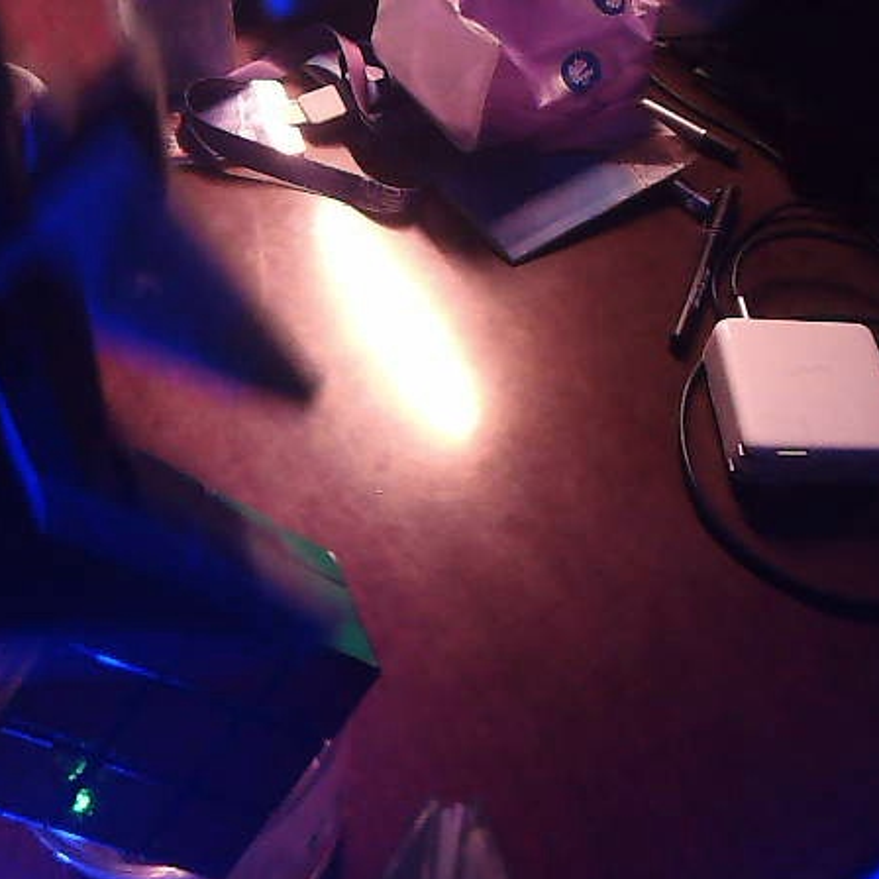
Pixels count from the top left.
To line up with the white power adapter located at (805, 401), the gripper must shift right.
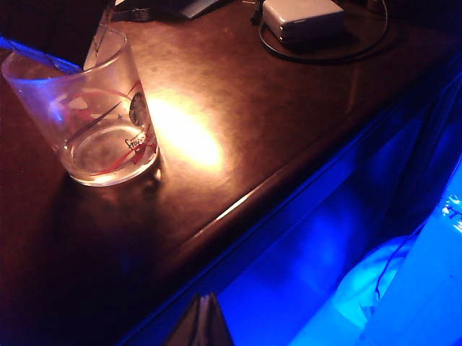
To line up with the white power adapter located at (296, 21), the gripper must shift right.
